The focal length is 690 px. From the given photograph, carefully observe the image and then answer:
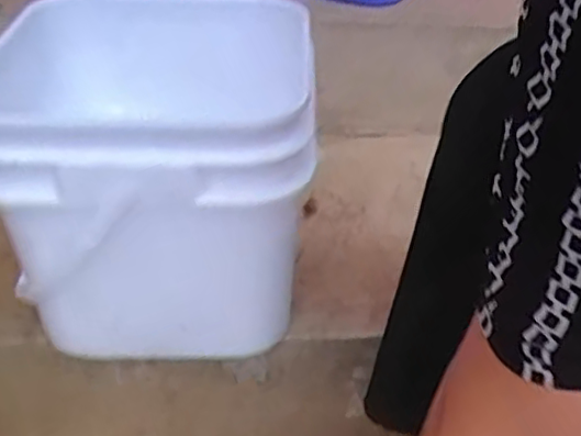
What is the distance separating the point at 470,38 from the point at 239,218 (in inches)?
16.86

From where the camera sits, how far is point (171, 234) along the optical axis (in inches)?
16.48

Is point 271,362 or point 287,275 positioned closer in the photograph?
point 287,275

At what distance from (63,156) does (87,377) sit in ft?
0.719

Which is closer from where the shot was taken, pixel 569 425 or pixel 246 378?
pixel 569 425

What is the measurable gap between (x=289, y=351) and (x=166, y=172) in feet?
0.656

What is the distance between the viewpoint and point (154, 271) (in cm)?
43.8

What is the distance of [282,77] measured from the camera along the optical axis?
60.1cm

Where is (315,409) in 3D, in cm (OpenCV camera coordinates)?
(2.1, 15.7, 57.0)

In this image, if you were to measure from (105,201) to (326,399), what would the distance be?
26.7 centimetres

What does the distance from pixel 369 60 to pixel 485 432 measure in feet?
1.627

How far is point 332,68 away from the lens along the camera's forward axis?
0.706 m

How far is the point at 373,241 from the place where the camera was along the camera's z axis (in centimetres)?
60.6

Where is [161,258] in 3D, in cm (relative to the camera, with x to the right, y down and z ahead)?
(-7.9, 2.5, 43.2)

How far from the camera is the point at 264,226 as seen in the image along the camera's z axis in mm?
437

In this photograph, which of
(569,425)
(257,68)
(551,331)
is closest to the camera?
(551,331)

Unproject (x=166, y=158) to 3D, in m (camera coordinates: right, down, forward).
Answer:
(-0.067, -0.032, 0.380)

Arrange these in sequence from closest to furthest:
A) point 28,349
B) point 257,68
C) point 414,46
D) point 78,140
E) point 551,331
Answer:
point 551,331, point 78,140, point 28,349, point 257,68, point 414,46

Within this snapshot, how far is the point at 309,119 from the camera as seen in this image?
1.294 feet

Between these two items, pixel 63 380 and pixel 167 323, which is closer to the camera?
pixel 167 323

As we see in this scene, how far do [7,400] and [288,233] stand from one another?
27.9 cm

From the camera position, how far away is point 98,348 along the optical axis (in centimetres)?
47.7

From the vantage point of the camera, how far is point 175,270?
443mm
